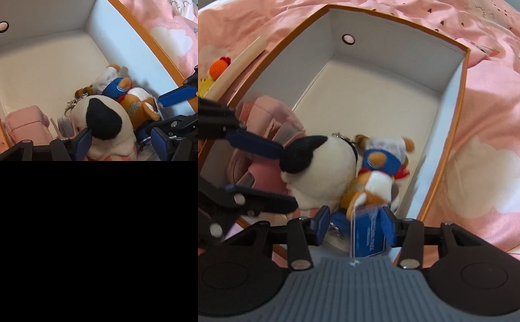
Q1. Depth estimate for the white-lined orange cardboard box at pixel x=40, y=13, please. In m, please. Leave out the unit.
A1. 0.273

Q2. If you stretched a string from the white-lined orange cardboard box at pixel x=40, y=13 straight to the spot at x=37, y=160, how long would it be? In m, please. Leave out the unit.
A2. 0.254

Q3. Need the farther of the spot at x=167, y=7 and the spot at x=41, y=116 from the camera.
A3. spot at x=167, y=7

Q4. Quick one: depth of the spot at x=37, y=160? In m, please. Leave out the unit.
A4. 0.090

Q5. Is the spot at x=110, y=28 at a shallower depth than the spot at x=173, y=5? Return a boolean.
A5. true

Q6. Please give distance of the spot at x=149, y=36 from the spot at x=173, y=5. In m, please. Leave out the unit.
A6. 0.390

Q7. Distance of the spot at x=149, y=36 from the lens? In m, please. Leave out the unit.
A7. 0.238

Q8. Distance of the spot at x=49, y=141 from camera < 0.3 m? Return a boolean.
A8. true

